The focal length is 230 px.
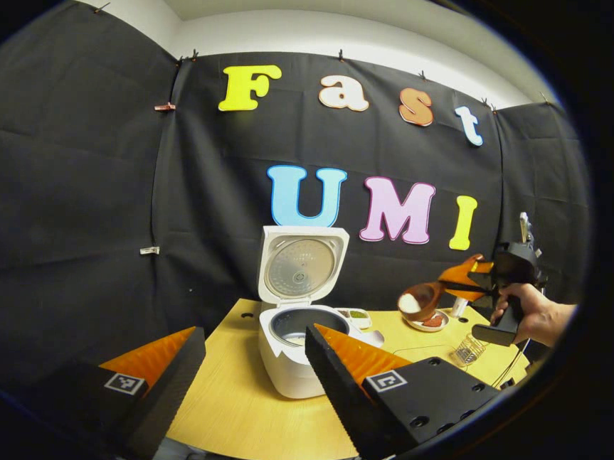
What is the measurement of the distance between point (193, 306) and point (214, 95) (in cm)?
118.2

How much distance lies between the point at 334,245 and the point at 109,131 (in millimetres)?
876

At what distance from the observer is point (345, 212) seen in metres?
0.959

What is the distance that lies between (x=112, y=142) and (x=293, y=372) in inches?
37.77

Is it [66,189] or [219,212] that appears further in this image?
[219,212]

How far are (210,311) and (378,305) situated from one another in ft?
2.664

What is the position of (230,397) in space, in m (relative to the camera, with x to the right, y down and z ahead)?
(-0.132, 0.418, 0.350)

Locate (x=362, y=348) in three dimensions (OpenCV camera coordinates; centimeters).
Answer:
(3.6, 7.5, 11.1)

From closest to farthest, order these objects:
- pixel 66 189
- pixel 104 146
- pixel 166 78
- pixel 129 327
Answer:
pixel 66 189 < pixel 104 146 < pixel 129 327 < pixel 166 78

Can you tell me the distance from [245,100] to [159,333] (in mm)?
1361

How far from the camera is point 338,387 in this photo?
0.270 feet

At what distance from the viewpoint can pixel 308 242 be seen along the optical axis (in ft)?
1.888

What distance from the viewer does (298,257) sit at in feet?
1.914

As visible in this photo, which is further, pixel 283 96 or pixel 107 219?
pixel 283 96

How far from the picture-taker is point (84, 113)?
1.199 ft

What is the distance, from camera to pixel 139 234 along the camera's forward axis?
0.746 meters

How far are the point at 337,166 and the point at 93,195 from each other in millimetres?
947

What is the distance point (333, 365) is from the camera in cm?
9.5

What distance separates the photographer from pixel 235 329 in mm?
670

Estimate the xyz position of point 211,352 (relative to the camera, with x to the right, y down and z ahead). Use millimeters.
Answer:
(-240, 395, 512)

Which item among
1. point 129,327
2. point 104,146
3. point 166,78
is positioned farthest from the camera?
point 166,78

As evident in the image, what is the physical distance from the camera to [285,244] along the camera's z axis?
0.552m
